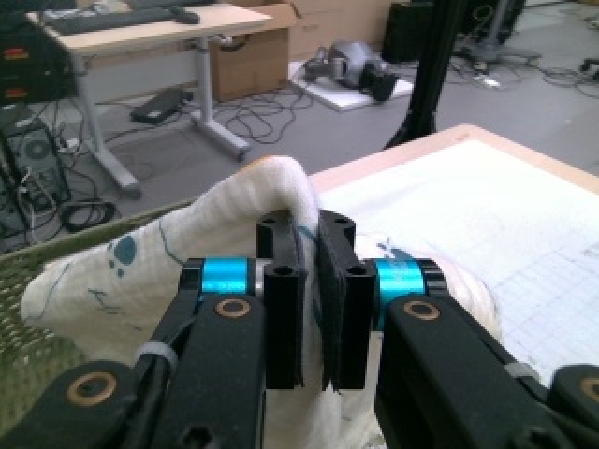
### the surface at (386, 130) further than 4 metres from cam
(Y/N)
N.

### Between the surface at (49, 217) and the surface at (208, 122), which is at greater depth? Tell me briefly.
It's the surface at (208, 122).

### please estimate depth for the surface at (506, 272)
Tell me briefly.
Roughly 0.53 metres from the viewpoint.

